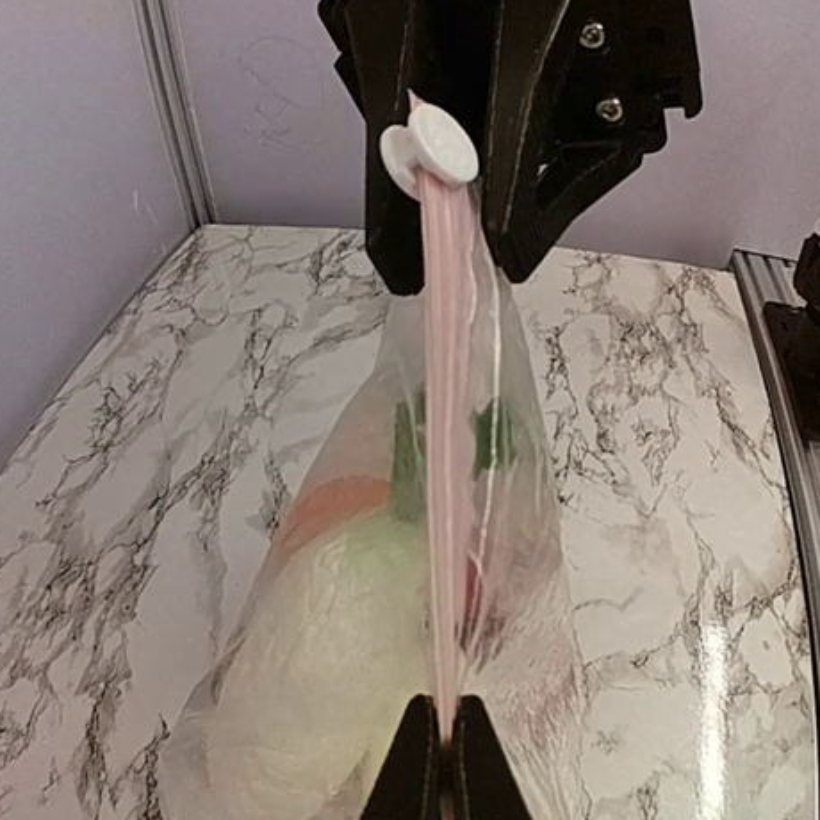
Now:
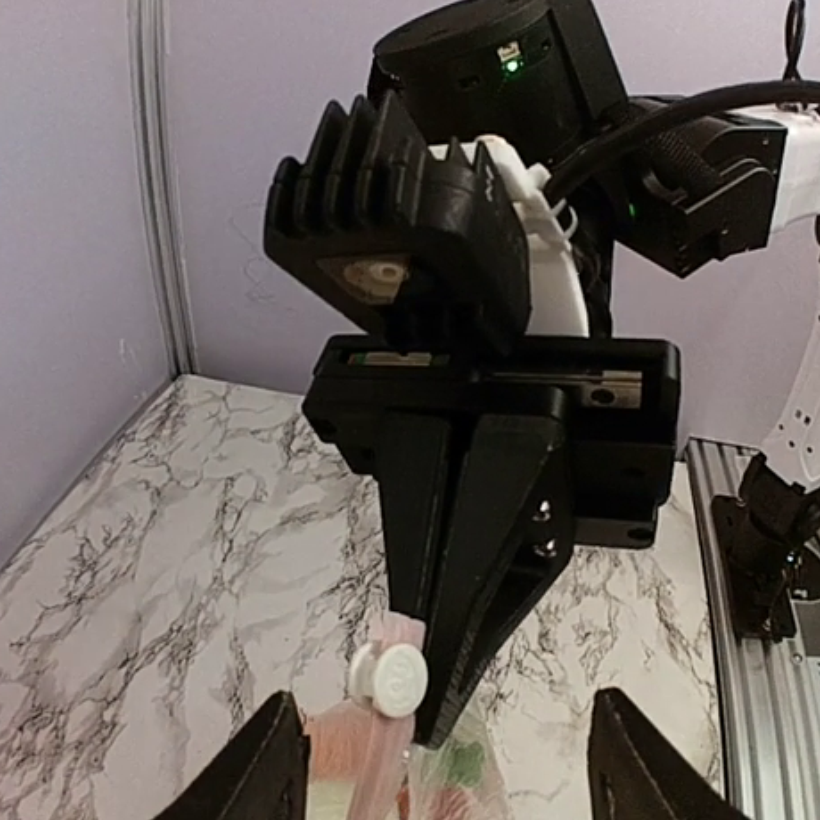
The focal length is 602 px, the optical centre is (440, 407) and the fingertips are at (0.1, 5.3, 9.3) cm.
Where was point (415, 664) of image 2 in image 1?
[457, 130]
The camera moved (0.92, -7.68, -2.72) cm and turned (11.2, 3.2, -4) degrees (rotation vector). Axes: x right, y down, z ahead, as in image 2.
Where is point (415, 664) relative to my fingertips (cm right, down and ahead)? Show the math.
In image 1: (457, 130)
Lens distortion: noticeable, but triangulation still works here
Without the rotation = (457, 130) rotated by (-11.2, -3.2, 4) degrees = (437, 263)
Disparity in y = 263 − 664 = -401 px
Pixels from centre = 263 − 407 = -144 px
Depth = (focal length × move down − pixels from centre × move ahead) / disparity = (602 × (-7.68) − (-144) × (-2.72)) / (-401) = (-4623.36 − 391.68) / (-401) = -5015.04 / (-401) = 12.5 cm
Right of the camera ≈ -0.6 cm
Down from the camera ≈ 5.7 cm
Offset = (right, down, depth) − fingertips = (-0.6, 5.7, 12.5) − (0.1, 5.3, 9.3) = (-0.7, 0.4, 3.2) cm
Between the fingers? no
